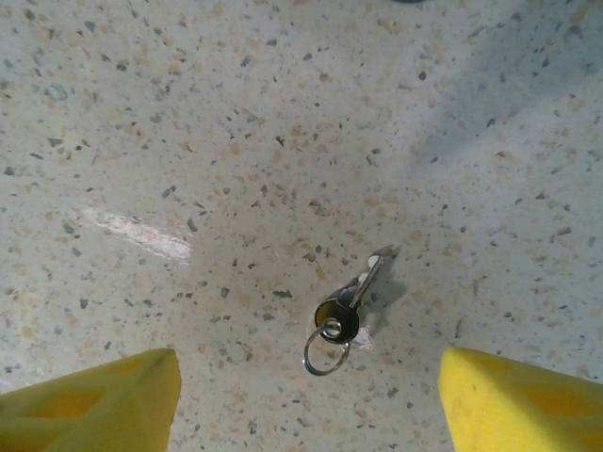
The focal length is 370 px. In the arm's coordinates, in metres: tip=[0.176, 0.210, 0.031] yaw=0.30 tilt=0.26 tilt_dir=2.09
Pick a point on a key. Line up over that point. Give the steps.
Key: at (356, 299)
Going straight down, the gripper lands at: (311, 330)
Offset right in the image ≈ 0.013 m
Offset up in the image ≈ 0.009 m
Image right, in the arm's axes = (cos(yaw), sin(yaw)) = (cos(0.30), sin(0.30)) = (0.955, 0.296)
Image up, in the arm's axes = (-sin(yaw), cos(yaw)) = (-0.296, 0.955)
Move = offset right × image right + offset up × image up = 0.013 × (0.955, 0.296) + 0.009 × (-0.296, 0.955) = (0.010, 0.012) m
Target = tip + move = (0.176, 0.210) + (0.010, 0.012) = (0.186, 0.222) m
Length of the move = √(0.010² + 0.012²) = 0.016 m
Lined up before moving (within 0.02 m)? 0.016 < 0.02, so yes
